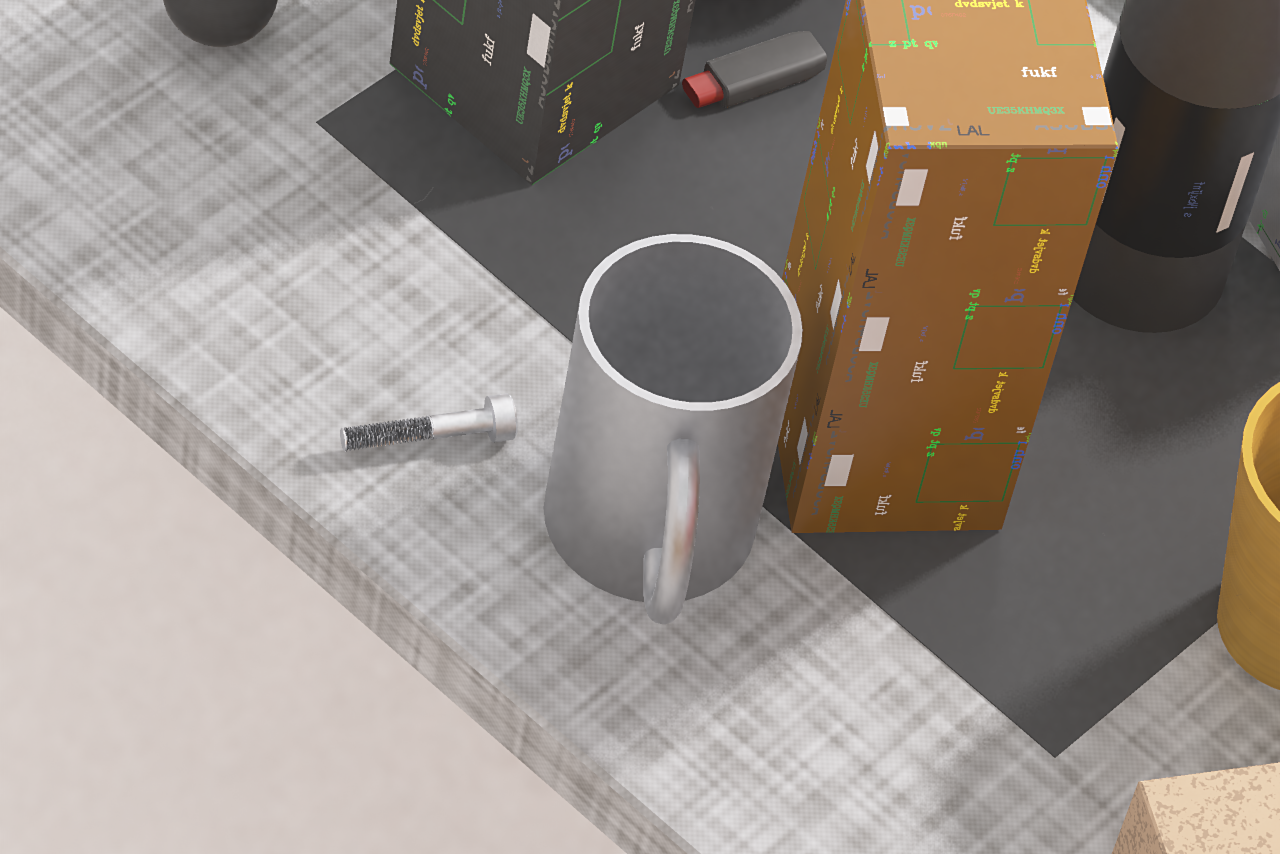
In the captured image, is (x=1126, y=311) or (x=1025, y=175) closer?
(x=1025, y=175)

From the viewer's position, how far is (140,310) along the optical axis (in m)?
1.592

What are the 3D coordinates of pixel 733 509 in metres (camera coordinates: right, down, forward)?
(0.029, 0.026, 1.517)

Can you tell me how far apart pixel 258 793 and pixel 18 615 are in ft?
0.555

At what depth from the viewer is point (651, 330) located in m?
1.539

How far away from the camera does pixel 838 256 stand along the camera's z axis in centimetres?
148.8

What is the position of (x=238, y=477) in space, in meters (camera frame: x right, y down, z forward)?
(-0.129, 0.016, 1.566)

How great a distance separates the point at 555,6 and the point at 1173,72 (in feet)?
0.658

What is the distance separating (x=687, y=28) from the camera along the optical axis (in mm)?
1654

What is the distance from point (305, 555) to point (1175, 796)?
0.962ft

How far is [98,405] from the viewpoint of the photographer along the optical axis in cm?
270.5

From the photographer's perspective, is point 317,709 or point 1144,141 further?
point 317,709

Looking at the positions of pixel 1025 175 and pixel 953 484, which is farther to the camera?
pixel 953 484

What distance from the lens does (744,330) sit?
1.527 meters

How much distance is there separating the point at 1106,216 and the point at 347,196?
25.4cm

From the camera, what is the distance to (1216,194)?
1583 mm

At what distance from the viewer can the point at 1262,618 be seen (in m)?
1.527
